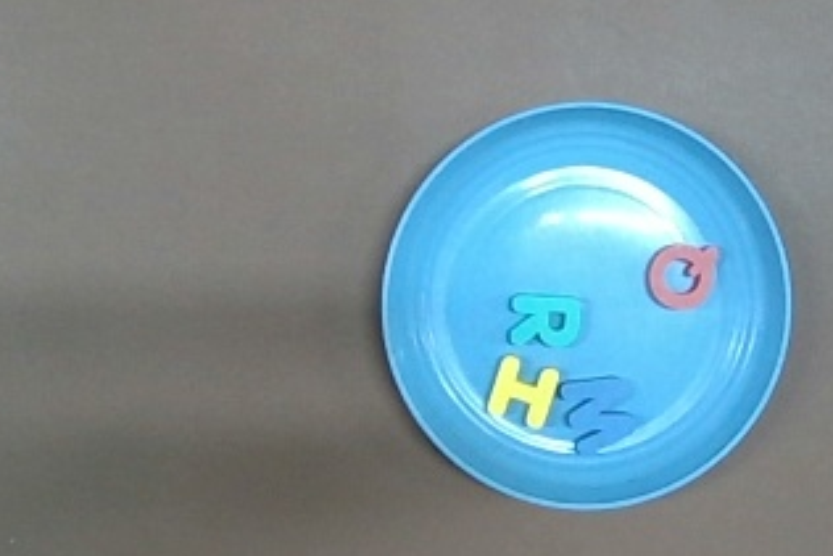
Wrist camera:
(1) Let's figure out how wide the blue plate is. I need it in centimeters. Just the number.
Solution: 19.8
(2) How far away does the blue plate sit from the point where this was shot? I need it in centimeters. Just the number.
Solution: 50.9
